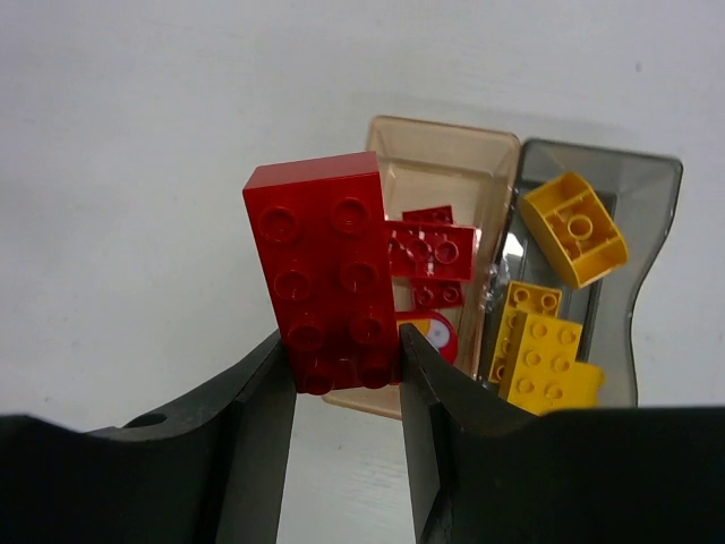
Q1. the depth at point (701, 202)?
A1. Estimated at 27.6 cm.

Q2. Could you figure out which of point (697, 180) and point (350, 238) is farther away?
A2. point (697, 180)

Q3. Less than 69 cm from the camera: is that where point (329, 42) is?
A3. Yes.

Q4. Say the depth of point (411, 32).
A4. The depth is 30.2 cm.

